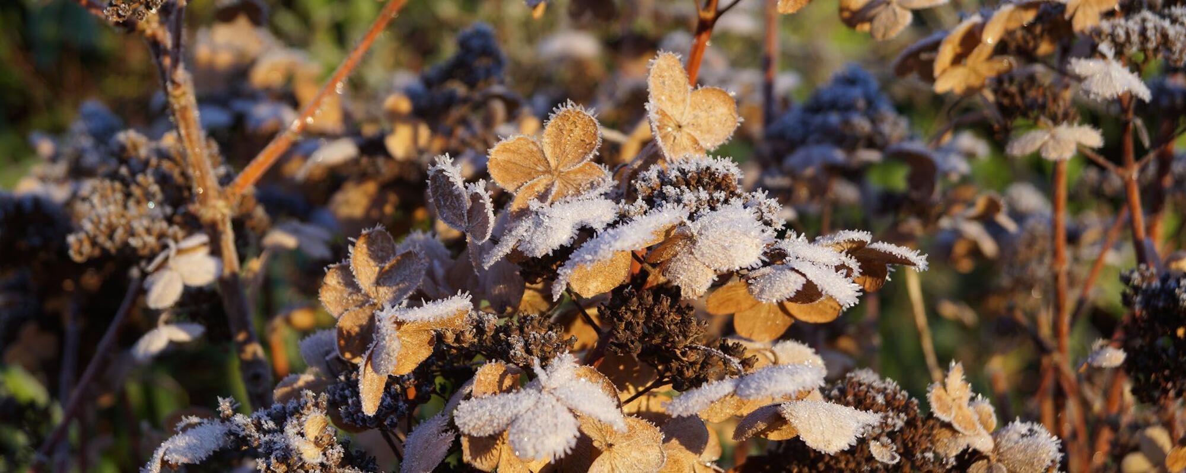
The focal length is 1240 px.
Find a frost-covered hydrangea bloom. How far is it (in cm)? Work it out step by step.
Position in the image: (541, 411)
Endpoints: (457, 425), (617, 399)
Size in pixels = √((617 - 457)² + (425 - 399)²) = 162 px
True size ≈ 2.3 cm
Distance = focal length · true size / size in pixels = 1240 · 2.3 / 162 = 17.6 cm
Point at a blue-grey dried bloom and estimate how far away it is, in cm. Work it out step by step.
Position in the image: (841, 120)
Endpoints: (766, 134), (896, 110)
Size in pixels = √((896 - 766)² + (134 - 110)²) = 132 px
True size ≈ 3.3 cm
Distance = focal length · true size / size in pixels = 1240 · 3.3 / 132 = 31.0 cm
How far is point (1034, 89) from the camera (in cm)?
25.3
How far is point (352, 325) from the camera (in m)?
0.20
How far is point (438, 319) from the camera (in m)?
0.18
